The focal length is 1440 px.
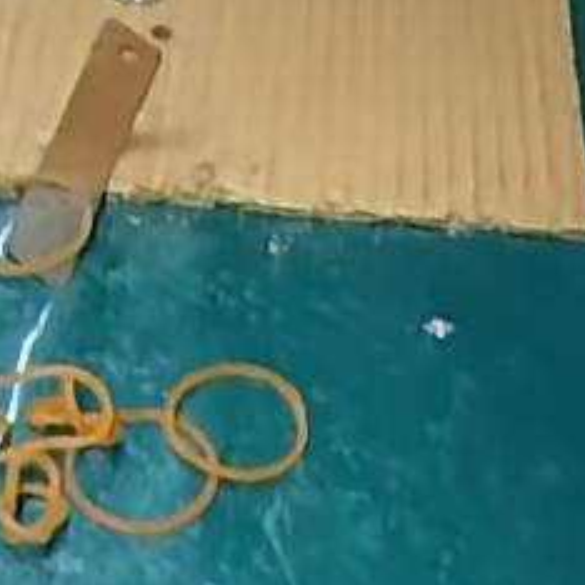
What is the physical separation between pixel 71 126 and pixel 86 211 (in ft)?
0.107

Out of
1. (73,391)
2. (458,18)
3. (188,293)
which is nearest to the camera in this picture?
(73,391)

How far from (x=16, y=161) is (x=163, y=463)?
0.327ft

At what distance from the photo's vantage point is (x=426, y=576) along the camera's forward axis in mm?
288

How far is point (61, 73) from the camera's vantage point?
38.1 cm

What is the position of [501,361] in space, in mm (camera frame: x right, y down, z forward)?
(47, 16, 326)

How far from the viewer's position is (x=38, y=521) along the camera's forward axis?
283 millimetres

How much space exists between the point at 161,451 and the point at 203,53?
0.130 meters

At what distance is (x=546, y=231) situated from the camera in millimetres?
355

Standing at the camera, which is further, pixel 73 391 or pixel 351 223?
pixel 351 223

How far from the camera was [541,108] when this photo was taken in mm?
382

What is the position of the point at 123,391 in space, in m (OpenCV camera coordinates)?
(-0.037, 0.022, 0.314)

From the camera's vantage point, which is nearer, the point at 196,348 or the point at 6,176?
the point at 196,348

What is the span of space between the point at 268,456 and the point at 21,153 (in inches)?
4.27

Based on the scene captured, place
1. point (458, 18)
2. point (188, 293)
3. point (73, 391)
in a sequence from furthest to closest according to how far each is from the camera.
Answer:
point (458, 18) → point (188, 293) → point (73, 391)

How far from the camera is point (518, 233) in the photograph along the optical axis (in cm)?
35.4

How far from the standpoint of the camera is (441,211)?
0.357 metres

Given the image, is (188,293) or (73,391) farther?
(188,293)

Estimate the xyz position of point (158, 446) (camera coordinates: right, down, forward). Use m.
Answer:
(-0.028, 0.032, 0.301)

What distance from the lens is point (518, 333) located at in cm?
33.2

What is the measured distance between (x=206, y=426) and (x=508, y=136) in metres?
0.119

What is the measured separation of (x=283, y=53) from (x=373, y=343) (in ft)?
0.322

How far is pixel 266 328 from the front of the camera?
12.85 inches
